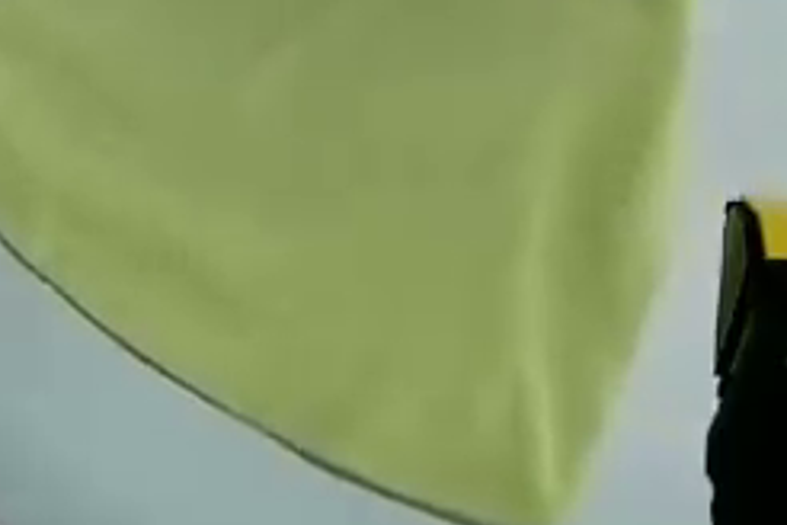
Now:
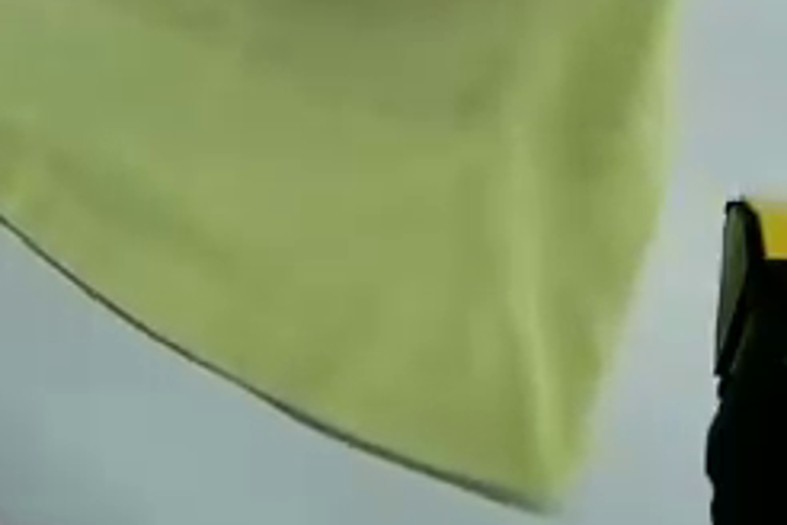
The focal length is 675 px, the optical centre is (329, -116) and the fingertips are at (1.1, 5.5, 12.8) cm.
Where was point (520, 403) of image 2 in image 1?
[523, 450]
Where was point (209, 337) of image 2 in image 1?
[227, 384]
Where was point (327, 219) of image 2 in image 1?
[345, 271]
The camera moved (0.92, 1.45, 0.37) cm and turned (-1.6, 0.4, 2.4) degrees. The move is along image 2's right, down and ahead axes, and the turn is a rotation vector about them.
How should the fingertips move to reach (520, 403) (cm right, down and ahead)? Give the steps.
In image 1: (523, 450)
Lens distortion: too large to triangulate
Depth by eye ≈ 13.4 cm
Right of the camera ≈ 5.1 cm
Down from the camera ≈ 13.7 cm
From the fingertips = (right, down, depth) - fingertips = (5.1, 13.7, 13.4) - (1.1, 5.5, 12.8) = (4.0, 8.2, 0.6) cm
Between the fingers? no
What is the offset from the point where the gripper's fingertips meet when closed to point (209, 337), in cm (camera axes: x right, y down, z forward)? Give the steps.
In image 1: (227, 384)
Lens distortion: too large to triangulate
Depth by eye ≈ 15.9 cm
Right of the camera ≈ -3.4 cm
Down from the camera ≈ 12.9 cm
From the fingertips = (right, down, depth) - fingertips = (-3.4, 12.9, 15.9) - (1.1, 5.5, 12.8) = (-4.5, 7.4, 3.1) cm
Between the fingers? no
